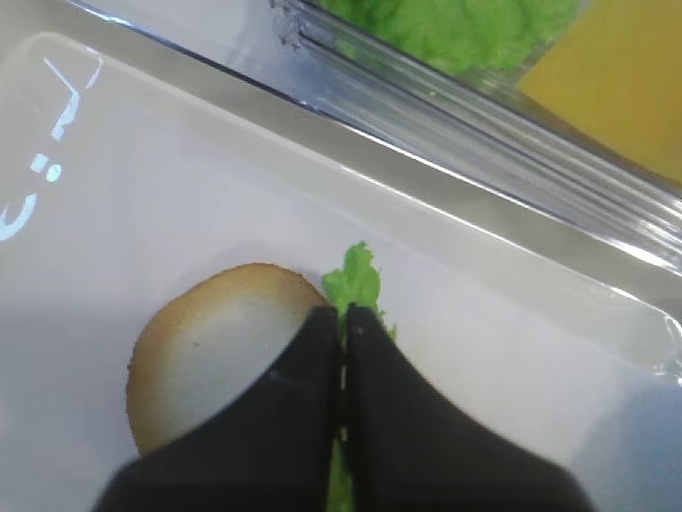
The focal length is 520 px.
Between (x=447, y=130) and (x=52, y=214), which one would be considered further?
(x=52, y=214)

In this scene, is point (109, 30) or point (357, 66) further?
point (109, 30)

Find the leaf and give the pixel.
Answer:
(358,284)

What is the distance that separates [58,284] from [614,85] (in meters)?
0.252

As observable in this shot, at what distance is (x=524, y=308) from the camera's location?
0.733 ft

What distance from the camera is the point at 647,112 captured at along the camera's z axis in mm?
205

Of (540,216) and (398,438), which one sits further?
(540,216)

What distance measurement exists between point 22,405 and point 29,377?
0.039ft

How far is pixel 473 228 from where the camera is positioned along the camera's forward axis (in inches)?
9.15

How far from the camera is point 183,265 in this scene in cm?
23.5

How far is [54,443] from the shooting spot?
220mm

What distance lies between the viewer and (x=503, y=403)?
215 millimetres

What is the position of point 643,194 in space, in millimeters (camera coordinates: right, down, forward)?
(104, -16, 182)

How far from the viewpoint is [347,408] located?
4.26 inches

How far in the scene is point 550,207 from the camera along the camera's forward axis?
0.208 m

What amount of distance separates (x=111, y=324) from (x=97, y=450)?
52 mm

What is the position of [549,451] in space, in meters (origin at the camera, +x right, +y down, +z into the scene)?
(0.082, 0.085, 0.210)

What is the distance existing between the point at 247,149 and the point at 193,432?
0.193 metres
